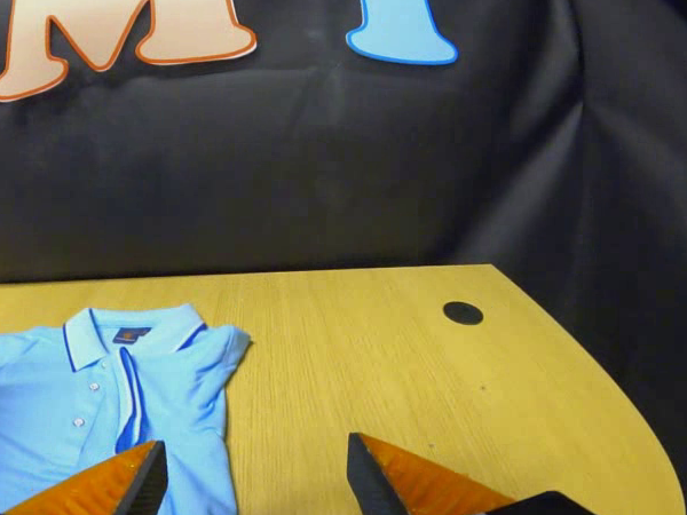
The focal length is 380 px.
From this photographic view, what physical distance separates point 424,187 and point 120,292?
47.9 cm

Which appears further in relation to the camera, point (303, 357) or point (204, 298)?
point (204, 298)

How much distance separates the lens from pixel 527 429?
0.903 ft

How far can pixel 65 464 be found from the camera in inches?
6.90

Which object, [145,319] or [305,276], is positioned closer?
[145,319]

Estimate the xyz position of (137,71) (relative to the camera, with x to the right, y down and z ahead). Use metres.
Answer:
(-0.227, -0.267, 0.339)

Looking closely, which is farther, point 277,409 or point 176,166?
point 176,166

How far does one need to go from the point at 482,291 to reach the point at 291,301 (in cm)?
28.6

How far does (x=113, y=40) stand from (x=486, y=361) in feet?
1.985

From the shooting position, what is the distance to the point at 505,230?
65.7 centimetres

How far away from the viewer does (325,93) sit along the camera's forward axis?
1.420 feet

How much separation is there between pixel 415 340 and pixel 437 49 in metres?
0.459

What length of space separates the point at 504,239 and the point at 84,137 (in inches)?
28.14

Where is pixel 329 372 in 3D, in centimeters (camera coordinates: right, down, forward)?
(-1.0, 12.6, 33.9)

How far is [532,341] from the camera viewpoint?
409mm

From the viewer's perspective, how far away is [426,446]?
258 mm

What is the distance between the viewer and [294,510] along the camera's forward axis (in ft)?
0.627

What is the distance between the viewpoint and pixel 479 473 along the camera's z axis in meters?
0.231

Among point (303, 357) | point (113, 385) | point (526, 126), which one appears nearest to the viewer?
point (113, 385)

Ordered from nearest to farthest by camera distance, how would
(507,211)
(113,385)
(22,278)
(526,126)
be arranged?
(113,385) → (22,278) → (526,126) → (507,211)

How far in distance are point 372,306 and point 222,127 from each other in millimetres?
317

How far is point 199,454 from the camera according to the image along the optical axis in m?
0.216

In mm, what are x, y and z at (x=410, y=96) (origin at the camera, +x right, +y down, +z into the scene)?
(107, -256, 470)
